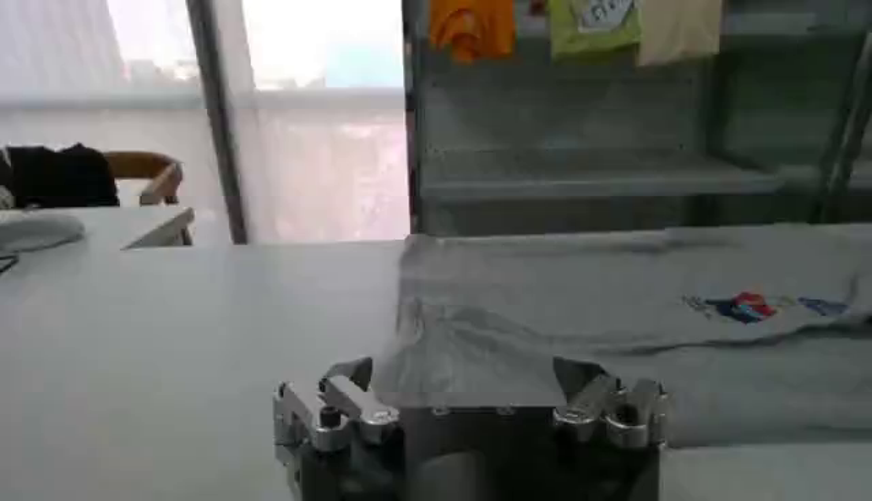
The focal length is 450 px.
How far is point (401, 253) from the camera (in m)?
0.51
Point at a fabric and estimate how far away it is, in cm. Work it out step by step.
Location: (470, 23)
Edge pixels: (429, 31), (514, 31)
Size in pixels = 514 - 429 = 85 px
Physical size ≈ 18.1 cm
Depth = focal length * physical size / size in pixels = 450 * 18.1 / 85 = 95.8 cm
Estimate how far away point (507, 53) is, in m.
0.96
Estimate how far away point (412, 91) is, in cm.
133.6
